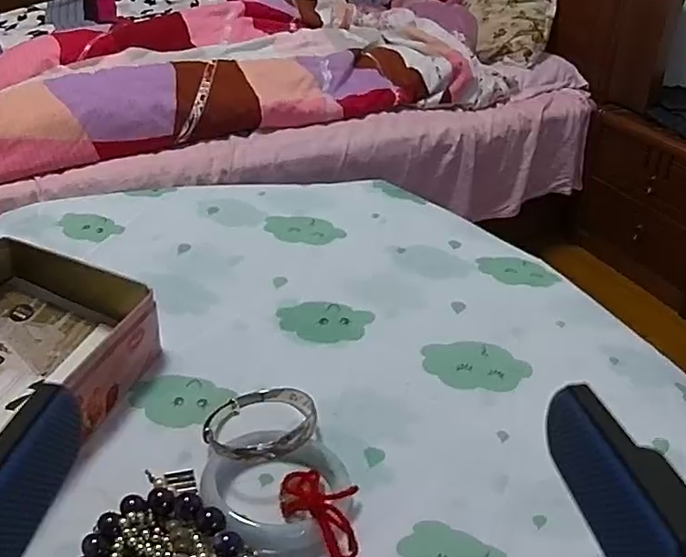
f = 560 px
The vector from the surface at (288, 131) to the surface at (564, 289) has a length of 32.6 in.
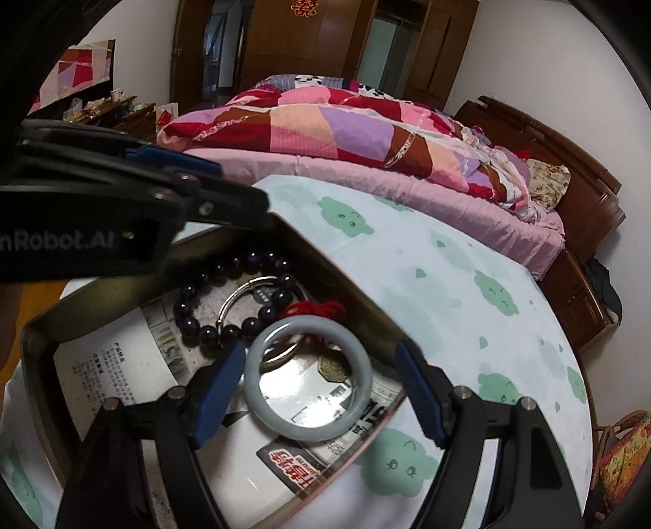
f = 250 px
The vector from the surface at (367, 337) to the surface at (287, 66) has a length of 126.1 in.
